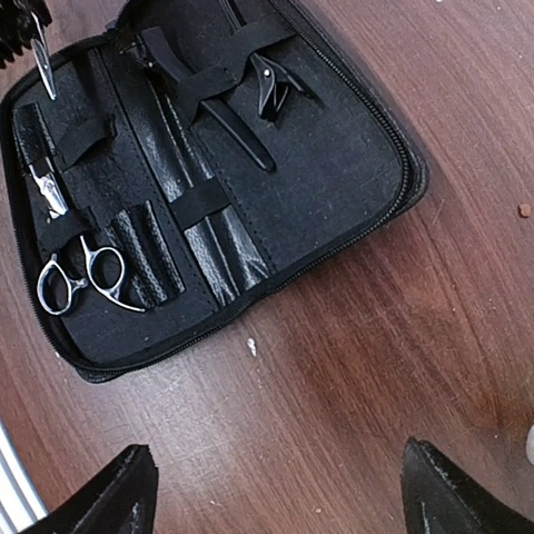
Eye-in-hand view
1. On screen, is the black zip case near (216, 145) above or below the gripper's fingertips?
Above
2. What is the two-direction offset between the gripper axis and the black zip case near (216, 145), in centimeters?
Left by 3.1 cm and up by 6.8 cm
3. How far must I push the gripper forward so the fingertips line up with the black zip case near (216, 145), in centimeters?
Approximately 13.4 cm
